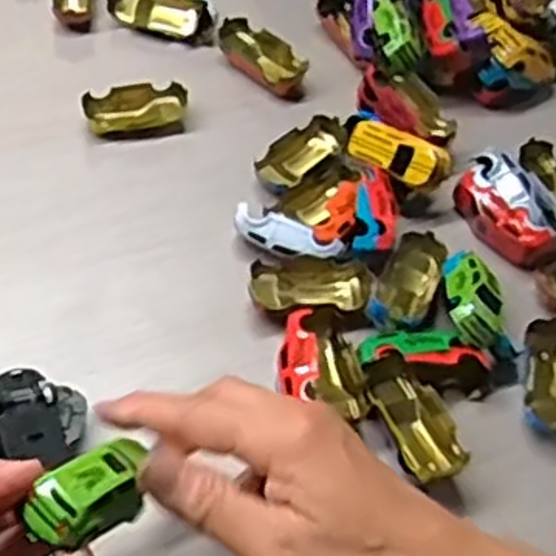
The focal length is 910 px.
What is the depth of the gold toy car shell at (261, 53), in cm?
60.3
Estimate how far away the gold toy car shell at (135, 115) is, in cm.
57.2
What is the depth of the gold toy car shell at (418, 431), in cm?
44.9
